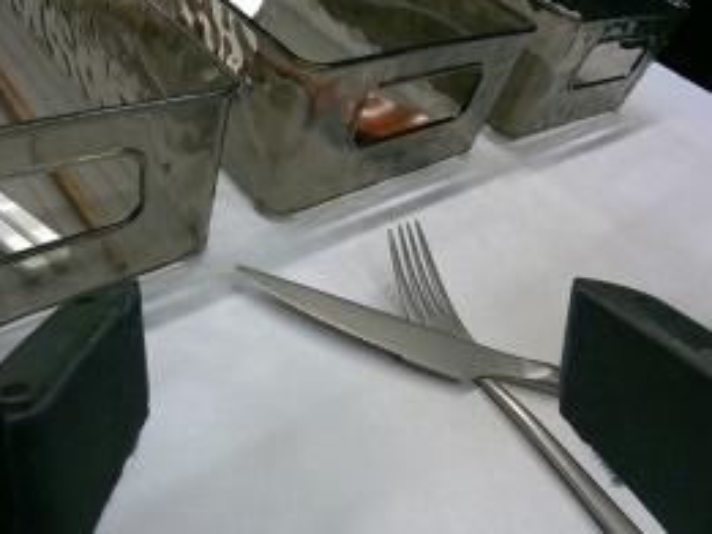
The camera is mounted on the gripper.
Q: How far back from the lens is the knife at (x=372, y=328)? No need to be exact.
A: roughly 23 centimetres
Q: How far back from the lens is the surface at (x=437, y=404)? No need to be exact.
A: roughly 22 centimetres
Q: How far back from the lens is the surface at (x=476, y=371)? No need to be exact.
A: roughly 23 centimetres
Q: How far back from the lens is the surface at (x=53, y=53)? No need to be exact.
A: roughly 30 centimetres
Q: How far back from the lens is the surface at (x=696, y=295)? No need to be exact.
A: roughly 31 centimetres
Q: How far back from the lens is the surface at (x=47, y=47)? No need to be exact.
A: roughly 30 centimetres
